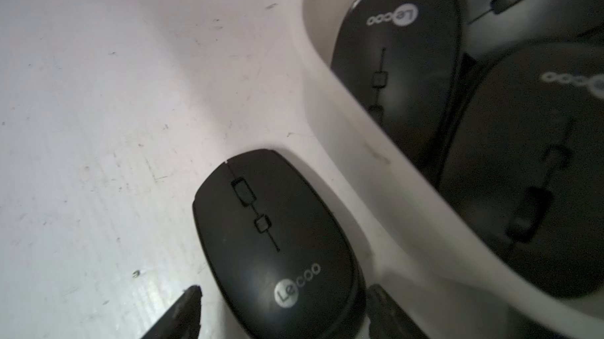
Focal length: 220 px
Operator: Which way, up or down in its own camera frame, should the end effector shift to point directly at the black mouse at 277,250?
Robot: Up
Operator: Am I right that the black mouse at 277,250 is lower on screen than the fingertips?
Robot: No
